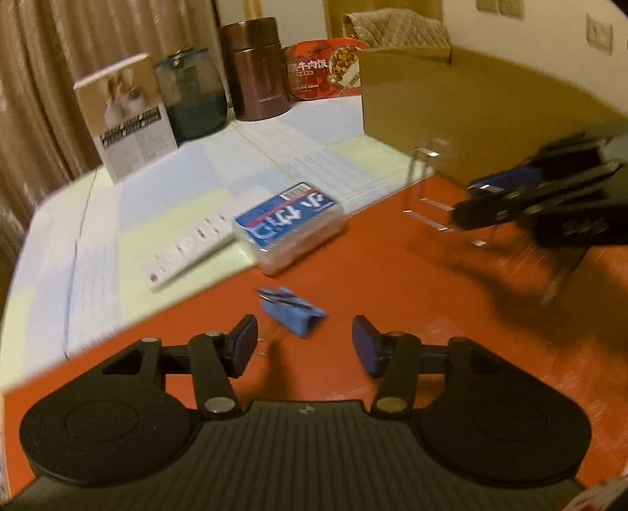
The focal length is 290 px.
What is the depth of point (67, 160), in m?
0.938
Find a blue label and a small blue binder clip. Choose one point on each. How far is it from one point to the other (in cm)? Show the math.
Blue label: at (295, 206), depth ≈ 24.2 cm
Small blue binder clip: at (282, 304), depth ≈ 19.6 cm
Difference across the image ≈ 7.3 cm
Depth difference = 24.2 − 19.6 = 4.6 cm
Distance = √(difference across the image² + depth difference²) = √(7.3² + 4.6²) = 8.6 cm
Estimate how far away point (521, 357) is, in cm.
15.1
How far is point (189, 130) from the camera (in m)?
0.458
